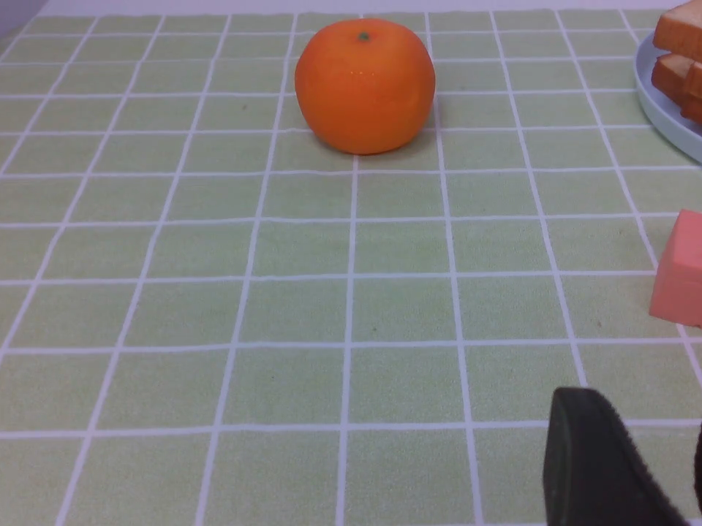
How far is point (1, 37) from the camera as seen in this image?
466mm

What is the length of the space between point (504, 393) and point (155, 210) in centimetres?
19.1

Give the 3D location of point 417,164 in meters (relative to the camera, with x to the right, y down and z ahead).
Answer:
(0.036, -0.053, 0.352)

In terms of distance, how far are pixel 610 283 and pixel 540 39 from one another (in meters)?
0.227

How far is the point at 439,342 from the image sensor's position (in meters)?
0.267

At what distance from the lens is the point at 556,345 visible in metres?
0.264

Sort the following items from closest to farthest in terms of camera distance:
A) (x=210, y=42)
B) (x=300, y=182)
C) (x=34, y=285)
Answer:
(x=34, y=285) < (x=300, y=182) < (x=210, y=42)

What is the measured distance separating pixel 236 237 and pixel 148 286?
0.151 ft

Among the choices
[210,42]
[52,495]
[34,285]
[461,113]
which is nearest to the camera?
[52,495]

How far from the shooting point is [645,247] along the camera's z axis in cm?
30.1

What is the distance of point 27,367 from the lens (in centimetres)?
26.9

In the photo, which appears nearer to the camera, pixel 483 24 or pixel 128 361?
pixel 128 361

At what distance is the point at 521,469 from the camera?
227mm

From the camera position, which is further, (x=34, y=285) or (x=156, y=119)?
(x=156, y=119)

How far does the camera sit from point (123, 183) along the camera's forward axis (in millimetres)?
349

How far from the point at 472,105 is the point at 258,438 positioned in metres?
0.240

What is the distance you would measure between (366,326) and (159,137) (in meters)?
0.179

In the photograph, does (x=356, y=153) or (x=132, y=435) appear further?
(x=356, y=153)

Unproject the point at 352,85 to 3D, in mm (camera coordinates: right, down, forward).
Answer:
(1, -87, 325)

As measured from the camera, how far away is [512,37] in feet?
1.467

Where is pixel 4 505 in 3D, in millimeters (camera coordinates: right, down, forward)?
(-115, 82, 229)

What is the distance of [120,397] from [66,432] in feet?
0.069

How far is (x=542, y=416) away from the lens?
24.2 cm
